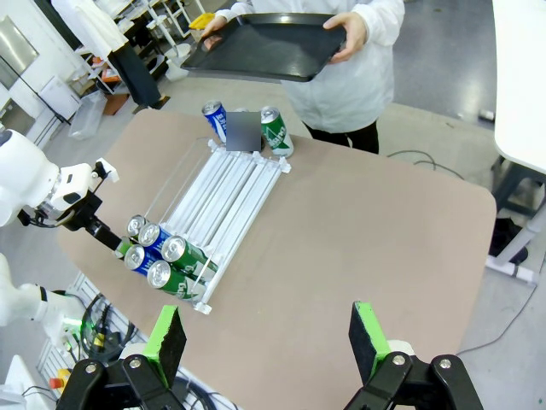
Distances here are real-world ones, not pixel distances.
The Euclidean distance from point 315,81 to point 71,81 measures 155.5 inches.
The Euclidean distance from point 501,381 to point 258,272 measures 52.1 inches.
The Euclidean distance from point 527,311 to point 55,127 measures 204.9 inches.
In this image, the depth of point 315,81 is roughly 30.2 inches.
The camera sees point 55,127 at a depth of 138.0 inches.
